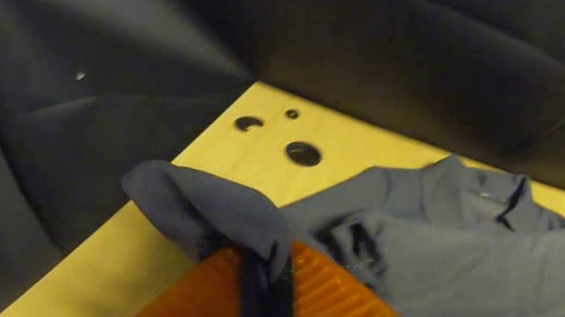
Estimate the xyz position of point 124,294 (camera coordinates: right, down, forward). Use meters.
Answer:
(-0.146, 0.157, 0.292)

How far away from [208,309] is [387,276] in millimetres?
305

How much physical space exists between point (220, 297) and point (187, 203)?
2.73 inches

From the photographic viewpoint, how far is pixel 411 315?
0.32m

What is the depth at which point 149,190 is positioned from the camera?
0.17 metres

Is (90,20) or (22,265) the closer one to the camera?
(90,20)

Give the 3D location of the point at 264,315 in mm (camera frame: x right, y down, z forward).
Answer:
(-5, 54, 96)

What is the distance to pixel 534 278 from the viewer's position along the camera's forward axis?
1.150 feet

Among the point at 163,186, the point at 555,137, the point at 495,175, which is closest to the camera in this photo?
the point at 163,186

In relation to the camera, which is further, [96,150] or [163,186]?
[96,150]

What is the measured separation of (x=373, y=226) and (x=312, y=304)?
0.987 feet

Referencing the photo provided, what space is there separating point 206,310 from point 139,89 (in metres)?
0.57

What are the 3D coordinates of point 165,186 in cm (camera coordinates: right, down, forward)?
(-5.7, 1.7, 16.8)

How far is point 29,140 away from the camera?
0.51m

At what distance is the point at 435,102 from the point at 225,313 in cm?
46.6

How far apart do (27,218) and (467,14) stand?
831 mm

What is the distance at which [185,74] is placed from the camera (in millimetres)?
578

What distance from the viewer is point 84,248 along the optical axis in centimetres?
31.7

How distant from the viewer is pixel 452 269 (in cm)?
36.5

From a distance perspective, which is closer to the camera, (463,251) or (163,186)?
(163,186)

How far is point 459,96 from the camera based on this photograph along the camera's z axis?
441mm

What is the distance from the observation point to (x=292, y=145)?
0.52 metres

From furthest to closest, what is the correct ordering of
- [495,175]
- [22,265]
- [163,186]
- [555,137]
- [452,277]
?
[22,265], [495,175], [555,137], [452,277], [163,186]
